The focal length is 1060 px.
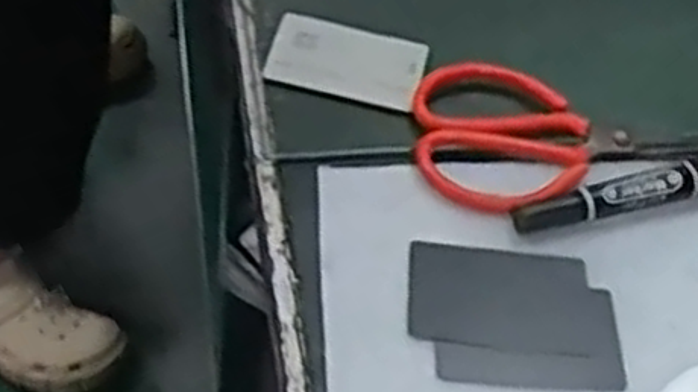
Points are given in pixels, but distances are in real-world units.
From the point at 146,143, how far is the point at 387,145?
101.2 cm

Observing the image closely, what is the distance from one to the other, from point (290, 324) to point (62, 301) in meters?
0.791

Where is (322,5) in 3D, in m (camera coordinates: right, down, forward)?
(-0.015, -0.108, 0.598)

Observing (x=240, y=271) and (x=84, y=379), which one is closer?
(x=240, y=271)

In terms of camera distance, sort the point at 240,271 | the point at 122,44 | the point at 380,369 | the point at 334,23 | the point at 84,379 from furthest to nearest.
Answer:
1. the point at 122,44
2. the point at 84,379
3. the point at 240,271
4. the point at 334,23
5. the point at 380,369

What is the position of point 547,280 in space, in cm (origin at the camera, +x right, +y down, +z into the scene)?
(9.4, 4.0, 50.8)

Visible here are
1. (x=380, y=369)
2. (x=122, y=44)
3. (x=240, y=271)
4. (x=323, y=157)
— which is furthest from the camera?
(x=122, y=44)

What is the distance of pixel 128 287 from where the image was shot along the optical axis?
1.355m

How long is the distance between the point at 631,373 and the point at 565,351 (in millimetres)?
32

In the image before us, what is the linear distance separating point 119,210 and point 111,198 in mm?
22

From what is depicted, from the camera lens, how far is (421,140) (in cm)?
54.2

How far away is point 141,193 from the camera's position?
4.919ft

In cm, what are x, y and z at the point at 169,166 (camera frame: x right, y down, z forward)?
(-25.3, -4.2, 149.4)

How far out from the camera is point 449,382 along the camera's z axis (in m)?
0.468

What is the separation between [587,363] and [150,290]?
3.073 ft

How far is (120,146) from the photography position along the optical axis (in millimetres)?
1509

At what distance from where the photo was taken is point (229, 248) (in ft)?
2.609

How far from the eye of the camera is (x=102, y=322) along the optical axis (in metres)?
1.214

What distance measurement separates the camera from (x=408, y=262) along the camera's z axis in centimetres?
50.4

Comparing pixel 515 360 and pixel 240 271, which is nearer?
pixel 515 360

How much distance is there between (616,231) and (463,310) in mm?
92

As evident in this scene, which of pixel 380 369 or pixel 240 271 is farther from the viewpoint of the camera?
pixel 240 271

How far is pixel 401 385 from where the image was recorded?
464mm
